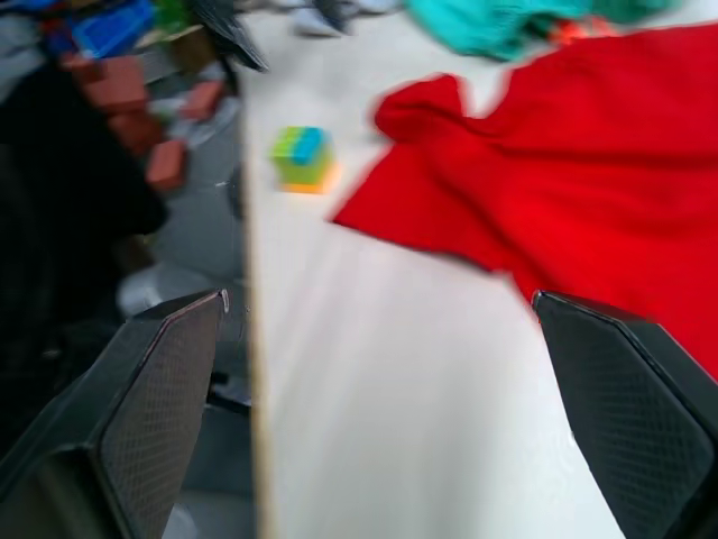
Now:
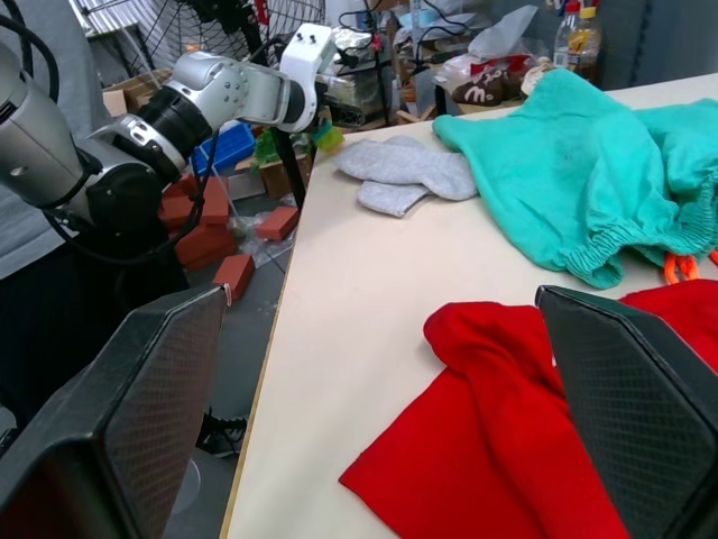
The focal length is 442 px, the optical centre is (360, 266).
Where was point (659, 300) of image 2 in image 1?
[550, 57]
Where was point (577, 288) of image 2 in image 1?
[490, 62]
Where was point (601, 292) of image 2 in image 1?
[509, 62]
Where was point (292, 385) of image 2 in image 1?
[279, 170]
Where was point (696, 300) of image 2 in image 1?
[575, 52]
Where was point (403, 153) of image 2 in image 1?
out of view
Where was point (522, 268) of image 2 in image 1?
[446, 56]
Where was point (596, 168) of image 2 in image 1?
out of view
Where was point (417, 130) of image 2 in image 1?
out of view
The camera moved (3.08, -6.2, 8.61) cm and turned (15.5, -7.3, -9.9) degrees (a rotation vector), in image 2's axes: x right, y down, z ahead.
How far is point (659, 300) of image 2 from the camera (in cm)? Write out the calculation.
Same point in image 1: (550, 57)
Lens distortion: small
Without the rotation = (550, 57) rotated by (-15.5, 7.3, 9.9) degrees = (626, 219)
Disparity in y = 219 - 300 = -81 px
Pixels from centre = 219 - 266 = -47 px
Depth = (focal length · move down - pixels from centre · move ahead) / disparity = (442 · (-6.2) - (-47) · 8.61) / (-81) = (-2740.4 - (-404.67)) / (-81) = -2335.73 / (-81) = 28.8 cm
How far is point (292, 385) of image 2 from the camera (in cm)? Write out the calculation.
Same point in image 1: (279, 170)
Lens distortion: small
Without the rotation = (279, 170) rotated by (-15.5, 7.3, 9.9) degrees = (344, 284)
Disparity in y = 284 - 385 = -101 px
Pixels from centre = 284 - 266 = 18 px
Depth = (focal length · move down - pixels from centre · move ahead) / disparity = (442 · (-6.2) - 18 · 8.61) / (-101) = (-2740.4 - 154.98) / (-101) = -2895.38 / (-101) = 28.7 cm
